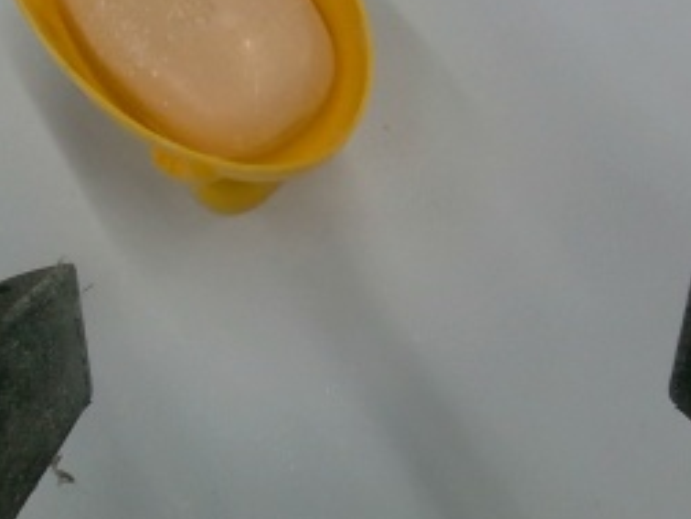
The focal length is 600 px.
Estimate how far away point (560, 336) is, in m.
0.177
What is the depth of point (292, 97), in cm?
15.5
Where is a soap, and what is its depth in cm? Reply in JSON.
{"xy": [193, 15], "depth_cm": 15.2}
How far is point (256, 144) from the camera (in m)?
0.154
